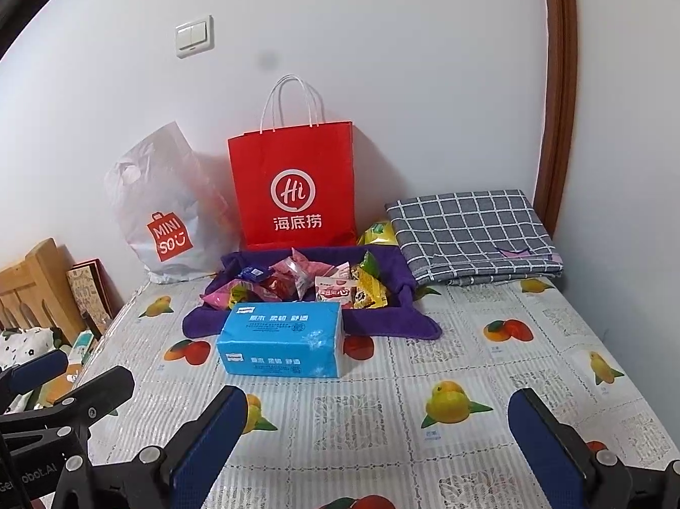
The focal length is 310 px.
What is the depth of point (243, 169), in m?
0.502
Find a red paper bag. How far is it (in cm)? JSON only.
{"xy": [294, 179], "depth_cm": 52.6}
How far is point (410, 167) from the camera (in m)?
0.642
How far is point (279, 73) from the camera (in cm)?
48.2
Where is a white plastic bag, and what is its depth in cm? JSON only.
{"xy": [170, 211], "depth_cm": 48.0}
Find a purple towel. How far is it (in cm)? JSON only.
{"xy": [401, 320], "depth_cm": 43.7}
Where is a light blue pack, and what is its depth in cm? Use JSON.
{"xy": [289, 339], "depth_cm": 35.5}
